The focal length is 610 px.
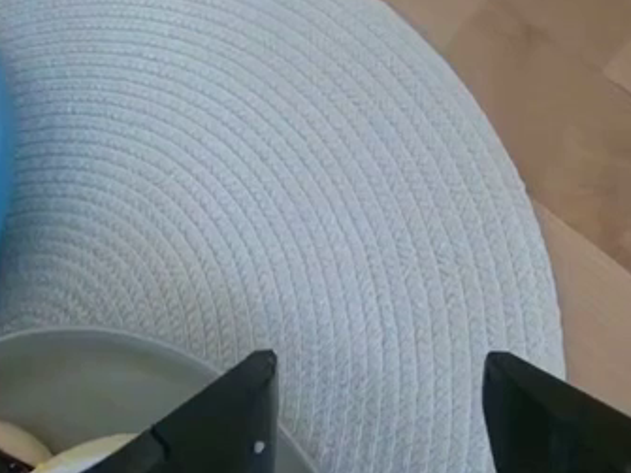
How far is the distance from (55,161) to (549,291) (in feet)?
0.62

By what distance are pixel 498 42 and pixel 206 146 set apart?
0.364 ft

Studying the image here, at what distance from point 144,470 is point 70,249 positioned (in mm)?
182

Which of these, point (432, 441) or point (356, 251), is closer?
point (432, 441)

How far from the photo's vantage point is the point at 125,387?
0.20m

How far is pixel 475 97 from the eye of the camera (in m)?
0.21

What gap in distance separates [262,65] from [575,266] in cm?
13.4

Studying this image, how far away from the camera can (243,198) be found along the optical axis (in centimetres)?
21.8

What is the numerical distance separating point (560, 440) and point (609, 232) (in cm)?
12.8

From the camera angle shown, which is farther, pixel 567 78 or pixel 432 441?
pixel 567 78

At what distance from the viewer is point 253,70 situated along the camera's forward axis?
0.770 ft

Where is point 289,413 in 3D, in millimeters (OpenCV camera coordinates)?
(-8, 56, 191)

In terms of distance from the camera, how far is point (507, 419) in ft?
0.31

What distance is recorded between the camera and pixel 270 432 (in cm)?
9.0

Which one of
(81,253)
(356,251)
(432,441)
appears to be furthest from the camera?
(81,253)

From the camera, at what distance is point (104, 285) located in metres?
0.22

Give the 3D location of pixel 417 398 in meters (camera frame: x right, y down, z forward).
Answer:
(0.031, 0.050, 0.182)

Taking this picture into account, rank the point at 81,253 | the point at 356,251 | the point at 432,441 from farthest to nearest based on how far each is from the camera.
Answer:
1. the point at 81,253
2. the point at 356,251
3. the point at 432,441

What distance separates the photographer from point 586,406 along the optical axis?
79 mm

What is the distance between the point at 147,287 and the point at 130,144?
0.06 meters

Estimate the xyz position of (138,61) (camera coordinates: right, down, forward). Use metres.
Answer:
(-0.070, -0.069, 0.248)

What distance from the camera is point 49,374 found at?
203mm
